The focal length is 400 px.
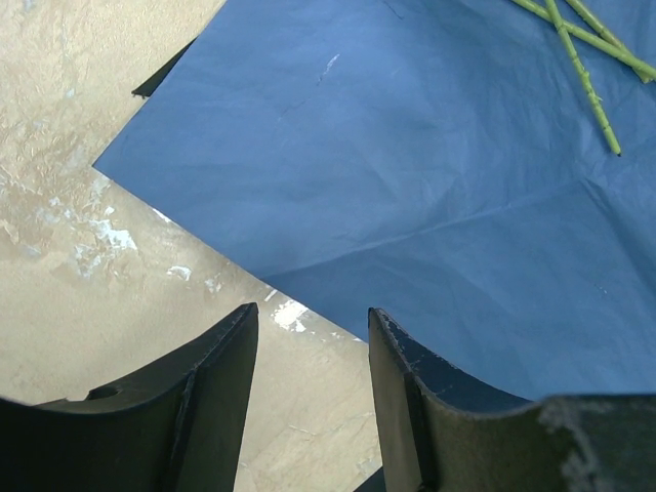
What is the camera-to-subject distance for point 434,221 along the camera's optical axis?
0.256 m

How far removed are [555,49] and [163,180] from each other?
26.6cm

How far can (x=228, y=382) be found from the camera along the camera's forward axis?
0.337 ft

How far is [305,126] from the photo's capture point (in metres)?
0.237

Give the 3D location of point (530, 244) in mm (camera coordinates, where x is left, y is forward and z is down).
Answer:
(-130, 264, -3)

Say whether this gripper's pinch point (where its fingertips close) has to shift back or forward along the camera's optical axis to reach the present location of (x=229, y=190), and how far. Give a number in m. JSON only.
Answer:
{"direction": "forward", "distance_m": 0.078}

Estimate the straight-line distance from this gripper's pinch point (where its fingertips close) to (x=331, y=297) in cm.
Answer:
7.9

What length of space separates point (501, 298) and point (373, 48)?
0.173 meters

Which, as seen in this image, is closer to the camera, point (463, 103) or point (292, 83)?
point (292, 83)

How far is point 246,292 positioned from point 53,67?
174 mm

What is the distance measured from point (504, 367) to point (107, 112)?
281mm

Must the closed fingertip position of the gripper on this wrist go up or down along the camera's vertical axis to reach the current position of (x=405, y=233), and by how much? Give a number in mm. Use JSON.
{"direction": "up", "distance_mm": 34}

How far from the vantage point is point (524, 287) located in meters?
0.253

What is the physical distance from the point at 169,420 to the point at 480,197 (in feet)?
0.791

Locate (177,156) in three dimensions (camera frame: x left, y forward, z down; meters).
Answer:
(0.086, 0.219, -0.051)

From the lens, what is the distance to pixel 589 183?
289mm

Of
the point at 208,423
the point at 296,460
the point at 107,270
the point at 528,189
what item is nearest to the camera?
the point at 208,423

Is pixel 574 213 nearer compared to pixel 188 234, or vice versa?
pixel 188 234

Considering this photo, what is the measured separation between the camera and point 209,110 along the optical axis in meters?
0.227

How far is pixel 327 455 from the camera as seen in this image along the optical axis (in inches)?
11.73

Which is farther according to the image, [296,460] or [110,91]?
[296,460]

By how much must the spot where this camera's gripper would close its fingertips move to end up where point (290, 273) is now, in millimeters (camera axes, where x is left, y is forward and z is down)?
(17, 81, -11)

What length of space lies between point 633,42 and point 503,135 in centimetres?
11.9

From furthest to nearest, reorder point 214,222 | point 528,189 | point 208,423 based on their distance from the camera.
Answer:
point 528,189 → point 214,222 → point 208,423

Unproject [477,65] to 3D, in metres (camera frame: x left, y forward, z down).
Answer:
(-0.092, 0.256, -0.119)

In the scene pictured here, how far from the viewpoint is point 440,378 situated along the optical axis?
0.268ft

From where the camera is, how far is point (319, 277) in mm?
231
